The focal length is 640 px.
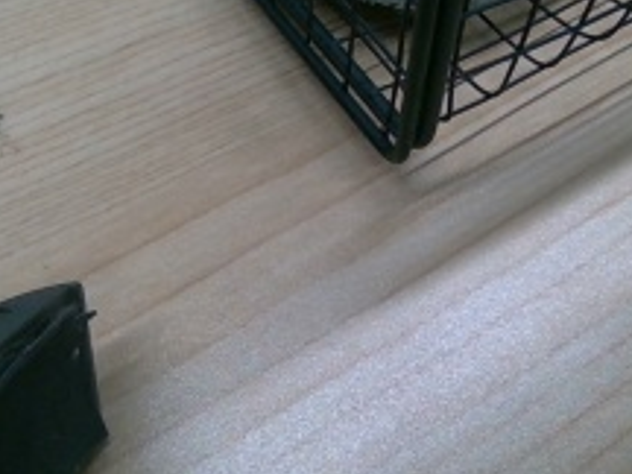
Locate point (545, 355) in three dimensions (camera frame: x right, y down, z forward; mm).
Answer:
(37, 19, 100)

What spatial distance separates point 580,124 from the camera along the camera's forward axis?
12.2 centimetres

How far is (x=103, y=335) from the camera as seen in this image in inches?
4.11

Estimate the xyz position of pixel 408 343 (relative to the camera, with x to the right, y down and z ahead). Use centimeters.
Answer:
(1.5, 1.7, 10.2)

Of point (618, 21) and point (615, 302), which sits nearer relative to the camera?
point (615, 302)

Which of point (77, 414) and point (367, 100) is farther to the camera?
point (367, 100)

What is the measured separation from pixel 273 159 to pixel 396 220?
2.6 centimetres

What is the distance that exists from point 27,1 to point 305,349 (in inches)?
4.05

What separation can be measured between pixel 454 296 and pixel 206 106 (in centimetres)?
6.2

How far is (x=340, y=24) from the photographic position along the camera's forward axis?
13.9cm

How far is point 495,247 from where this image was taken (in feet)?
0.360

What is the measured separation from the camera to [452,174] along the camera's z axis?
0.117 m

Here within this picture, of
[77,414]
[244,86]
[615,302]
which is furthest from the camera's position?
[244,86]

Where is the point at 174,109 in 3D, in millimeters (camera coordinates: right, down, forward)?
(-28, -25, 127)

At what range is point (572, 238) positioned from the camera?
11.0 centimetres

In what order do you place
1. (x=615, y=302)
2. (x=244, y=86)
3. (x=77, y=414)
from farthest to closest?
(x=244, y=86), (x=615, y=302), (x=77, y=414)

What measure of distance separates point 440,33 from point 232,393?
61 mm

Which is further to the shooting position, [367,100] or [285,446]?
[367,100]

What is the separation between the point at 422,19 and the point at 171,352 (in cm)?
6.3

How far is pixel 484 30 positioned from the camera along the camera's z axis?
0.134 metres

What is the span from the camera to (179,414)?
9.7 centimetres

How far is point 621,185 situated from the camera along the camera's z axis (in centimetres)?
11.5

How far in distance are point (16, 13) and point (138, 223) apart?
64 millimetres
